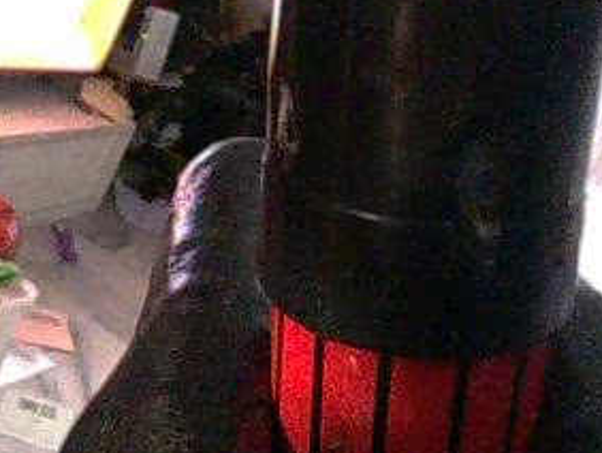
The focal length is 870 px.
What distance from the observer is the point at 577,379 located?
0.070 meters

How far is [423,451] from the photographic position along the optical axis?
0.199 feet

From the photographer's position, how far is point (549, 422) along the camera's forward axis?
70 millimetres

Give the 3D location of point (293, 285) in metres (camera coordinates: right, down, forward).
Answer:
(-0.001, 0.004, 0.063)

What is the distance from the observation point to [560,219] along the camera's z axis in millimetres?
60

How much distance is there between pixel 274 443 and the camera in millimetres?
69

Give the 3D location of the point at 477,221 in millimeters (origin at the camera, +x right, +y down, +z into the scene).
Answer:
(12, 0, 57)

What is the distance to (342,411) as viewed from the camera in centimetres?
6.4

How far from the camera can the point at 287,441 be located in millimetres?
69

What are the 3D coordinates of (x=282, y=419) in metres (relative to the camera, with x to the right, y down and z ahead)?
(-0.001, 0.015, 0.068)

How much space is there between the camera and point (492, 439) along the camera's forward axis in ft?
0.195

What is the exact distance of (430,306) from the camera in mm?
59
